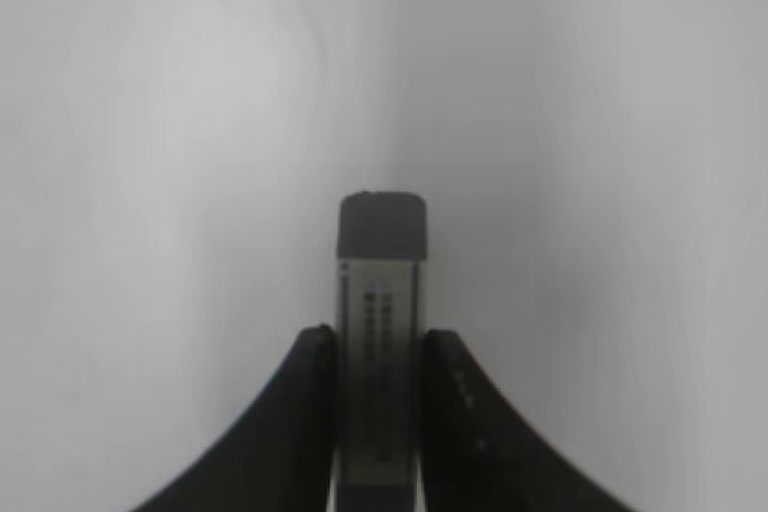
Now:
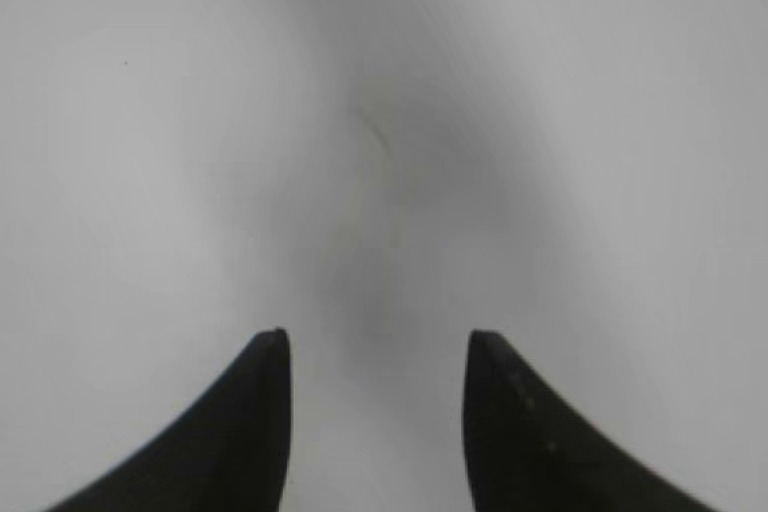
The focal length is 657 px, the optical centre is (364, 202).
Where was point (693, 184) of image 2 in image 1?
[720, 235]
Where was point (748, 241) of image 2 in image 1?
[767, 336]
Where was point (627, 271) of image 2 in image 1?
[596, 321]
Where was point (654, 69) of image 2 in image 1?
[720, 63]
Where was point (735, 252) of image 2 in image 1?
[745, 345]
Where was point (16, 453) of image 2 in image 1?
out of view
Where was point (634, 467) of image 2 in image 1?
on the gripper
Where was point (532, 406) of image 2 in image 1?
on the gripper
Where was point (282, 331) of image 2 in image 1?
on the gripper
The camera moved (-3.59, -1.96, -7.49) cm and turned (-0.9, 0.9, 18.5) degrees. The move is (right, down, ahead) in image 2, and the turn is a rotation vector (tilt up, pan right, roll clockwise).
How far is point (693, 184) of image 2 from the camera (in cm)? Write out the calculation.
Match in image 1: (720, 235)
Lens distortion: small
Without the rotation = (720, 235) rotated by (0.9, -0.9, -18.5) degrees = (698, 112)
Shift in y = 112 − 184 = -72 px
Pixels from centre = 112 − 202 = -90 px
Depth = (focal length × move down − pixels from centre × move ahead) ÷ shift = (657 × (-1.96) − (-90) × (-7.49)) ÷ (-72) = (-1287.72 − 674.1) ÷ (-72) = -1961.82 ÷ (-72) = 27.2 cm
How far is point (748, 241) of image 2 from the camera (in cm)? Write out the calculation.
Match in image 1: (767, 336)
Lens distortion: small
Without the rotation = (767, 336) rotated by (0.9, -0.9, -18.5) degrees = (772, 193)
Shift in y = 193 − 241 = -48 px
Pixels from centre = 193 − 202 = -9 px
Depth = (focal length × move down − pixels from centre × move ahead) ÷ shift = (657 × (-1.96) − (-9) × (-7.49)) ÷ (-48) = (-1287.72 − 67.41) ÷ (-48) = -1355.13 ÷ (-48) = 28.2 cm
